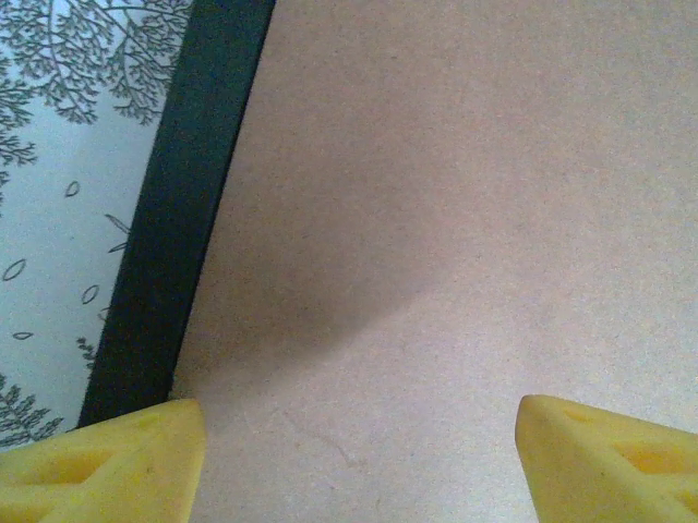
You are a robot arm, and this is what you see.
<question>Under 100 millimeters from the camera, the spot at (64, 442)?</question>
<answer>yes</answer>
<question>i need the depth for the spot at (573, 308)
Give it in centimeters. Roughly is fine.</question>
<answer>It's about 16 centimeters away.</answer>
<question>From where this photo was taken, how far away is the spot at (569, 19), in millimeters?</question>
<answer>I'd say 149 millimeters.</answer>
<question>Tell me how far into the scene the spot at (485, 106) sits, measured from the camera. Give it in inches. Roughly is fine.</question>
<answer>Depth: 5 inches.</answer>
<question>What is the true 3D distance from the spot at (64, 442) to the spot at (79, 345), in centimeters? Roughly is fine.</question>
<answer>My estimate is 3 centimeters.</answer>
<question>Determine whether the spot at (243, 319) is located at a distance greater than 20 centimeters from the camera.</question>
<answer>no</answer>
